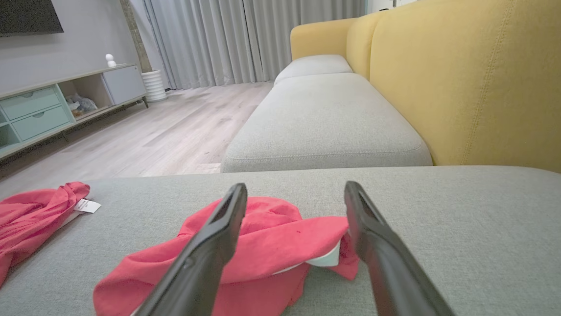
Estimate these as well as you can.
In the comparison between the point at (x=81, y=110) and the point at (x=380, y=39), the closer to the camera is the point at (x=380, y=39).
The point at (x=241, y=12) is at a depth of 3.43 m.
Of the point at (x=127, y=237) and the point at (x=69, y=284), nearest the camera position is the point at (x=69, y=284).
